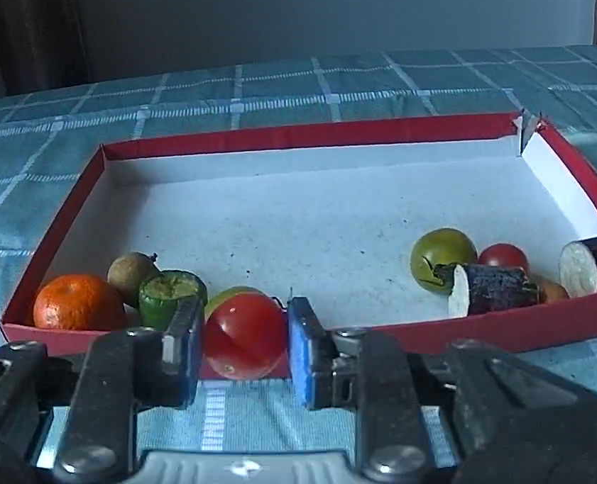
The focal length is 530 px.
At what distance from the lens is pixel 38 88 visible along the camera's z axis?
108.5 cm

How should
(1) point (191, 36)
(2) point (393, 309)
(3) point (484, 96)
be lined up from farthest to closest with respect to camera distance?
1. (1) point (191, 36)
2. (3) point (484, 96)
3. (2) point (393, 309)

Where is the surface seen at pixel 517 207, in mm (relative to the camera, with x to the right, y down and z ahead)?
(141, -19, 321)

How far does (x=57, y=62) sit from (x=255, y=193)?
1.04 m

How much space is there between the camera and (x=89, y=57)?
3.976 ft

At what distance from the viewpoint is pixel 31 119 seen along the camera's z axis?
0.47m

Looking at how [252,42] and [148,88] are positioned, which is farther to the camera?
[252,42]

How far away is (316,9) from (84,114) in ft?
2.53

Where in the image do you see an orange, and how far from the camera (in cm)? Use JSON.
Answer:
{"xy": [78, 302], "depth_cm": 21.9}

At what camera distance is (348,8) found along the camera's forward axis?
1078 mm

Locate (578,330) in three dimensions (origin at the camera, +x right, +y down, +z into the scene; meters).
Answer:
(0.130, 0.044, 0.220)

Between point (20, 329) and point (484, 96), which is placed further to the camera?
point (484, 96)

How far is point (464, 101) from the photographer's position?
0.47 metres

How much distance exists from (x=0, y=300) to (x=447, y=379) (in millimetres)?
265

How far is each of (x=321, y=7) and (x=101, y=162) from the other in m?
0.89

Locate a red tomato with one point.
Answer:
[243,344]

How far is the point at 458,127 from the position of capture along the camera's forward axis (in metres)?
0.36

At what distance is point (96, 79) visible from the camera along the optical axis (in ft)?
4.07

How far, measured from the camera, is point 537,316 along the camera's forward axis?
0.683 feet

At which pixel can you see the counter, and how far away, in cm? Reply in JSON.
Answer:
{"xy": [401, 85], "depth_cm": 52.0}
